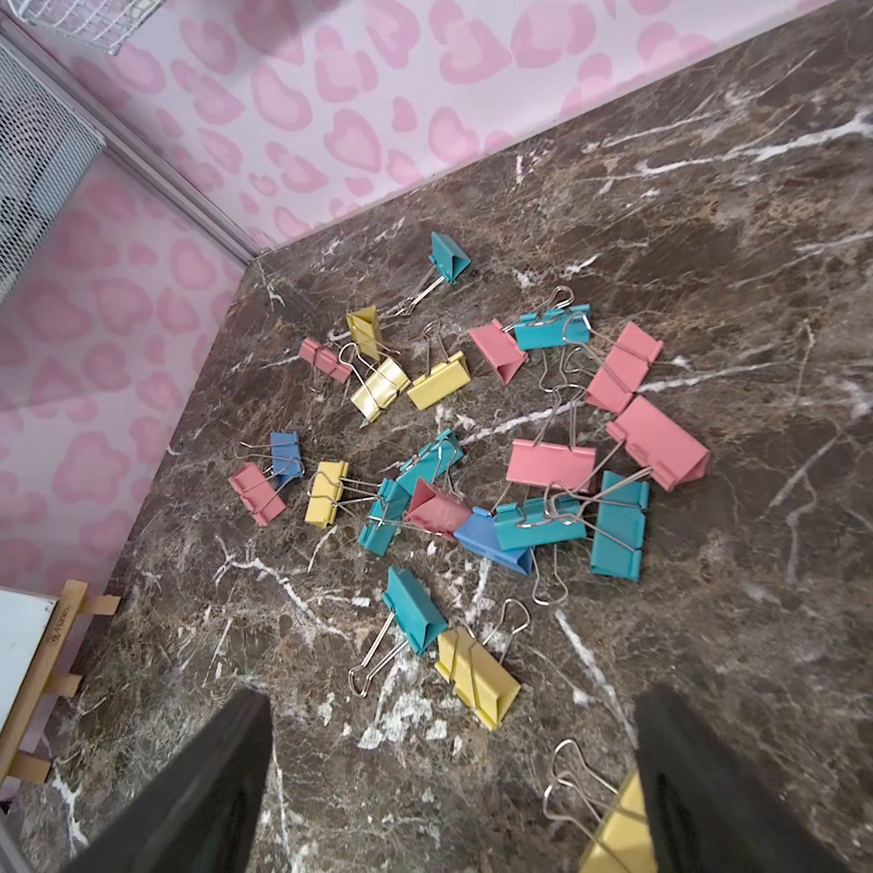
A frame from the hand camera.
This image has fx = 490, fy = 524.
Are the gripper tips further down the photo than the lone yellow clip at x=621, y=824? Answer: no
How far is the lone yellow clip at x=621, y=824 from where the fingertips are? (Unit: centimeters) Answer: 17.0 cm
